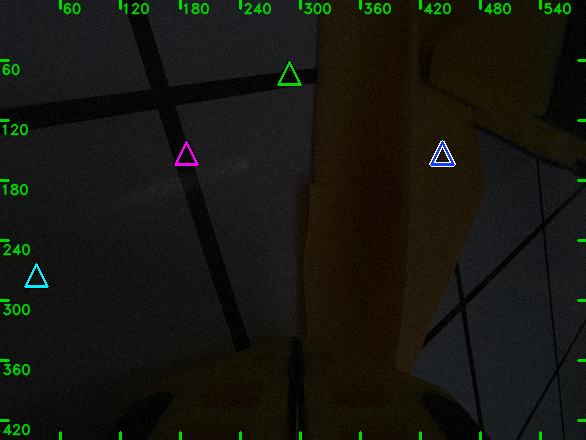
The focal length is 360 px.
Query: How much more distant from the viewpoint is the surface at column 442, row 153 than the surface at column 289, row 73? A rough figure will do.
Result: 39mm
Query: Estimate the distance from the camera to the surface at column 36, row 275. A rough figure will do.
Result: 63mm
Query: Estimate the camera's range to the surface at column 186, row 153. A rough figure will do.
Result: 79mm
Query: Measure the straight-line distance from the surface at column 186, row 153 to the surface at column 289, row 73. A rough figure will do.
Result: 37mm
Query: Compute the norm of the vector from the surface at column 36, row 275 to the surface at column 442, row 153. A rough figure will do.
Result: 128mm
